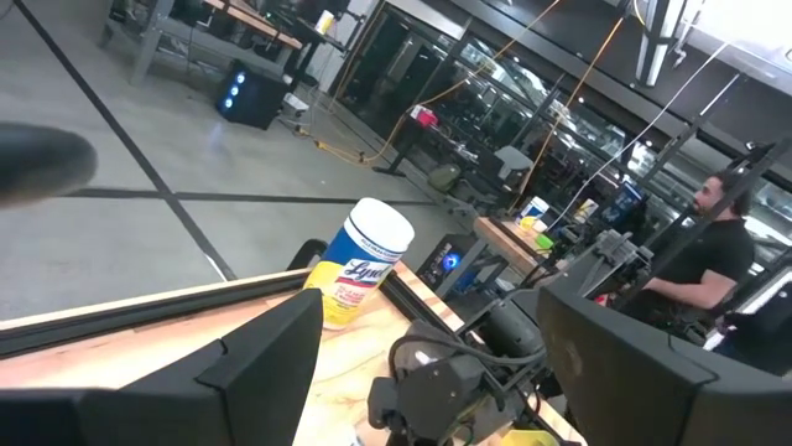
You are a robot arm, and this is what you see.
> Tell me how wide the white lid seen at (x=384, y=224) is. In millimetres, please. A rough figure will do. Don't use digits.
One hundred three millimetres.
